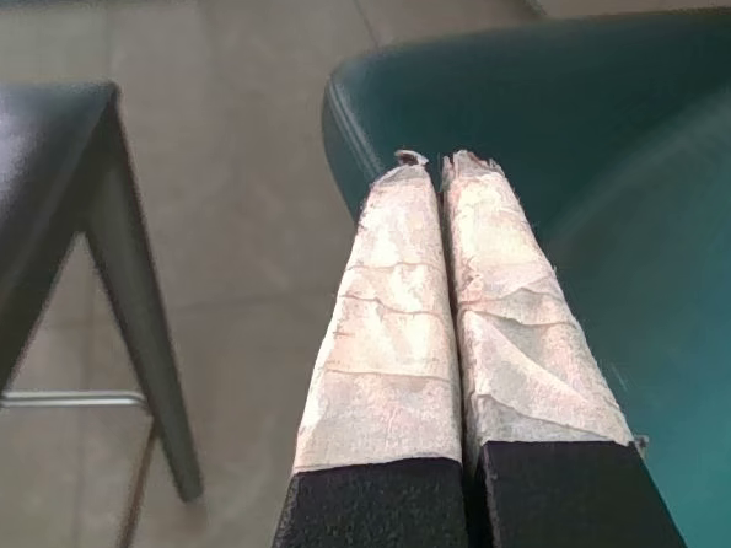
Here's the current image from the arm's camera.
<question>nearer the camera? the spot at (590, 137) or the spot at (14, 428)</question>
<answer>The spot at (590, 137).</answer>
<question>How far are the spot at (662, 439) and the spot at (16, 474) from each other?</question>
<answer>90.2 cm.</answer>
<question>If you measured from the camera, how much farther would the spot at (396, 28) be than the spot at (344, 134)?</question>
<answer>139.8 cm.</answer>
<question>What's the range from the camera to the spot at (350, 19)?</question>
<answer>187.2 cm.</answer>
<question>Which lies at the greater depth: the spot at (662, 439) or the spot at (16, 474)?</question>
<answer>The spot at (16, 474).</answer>
